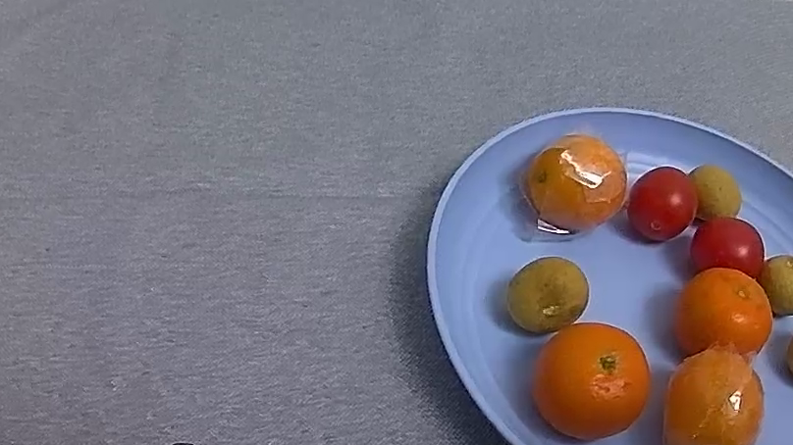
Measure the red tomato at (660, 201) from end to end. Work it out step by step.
Physical size ≈ 2.8 cm
Edges: (646, 173), (677, 235)
Size in pixels = sqrt((677 - 646)^2 + (235 - 173)^2) = 69 px
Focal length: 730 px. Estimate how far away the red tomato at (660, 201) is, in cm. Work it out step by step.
Distance = focal length * physical size / size in pixels = 730 * 2.8 / 69 = 29.6 cm
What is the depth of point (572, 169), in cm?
28.0
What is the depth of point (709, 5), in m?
0.439
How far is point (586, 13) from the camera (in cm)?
40.7
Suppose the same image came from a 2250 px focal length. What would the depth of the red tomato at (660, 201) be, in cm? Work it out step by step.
Distance = focal length * physical size / size in pixels = 2250 * 2.8 / 69 = 91.3 cm
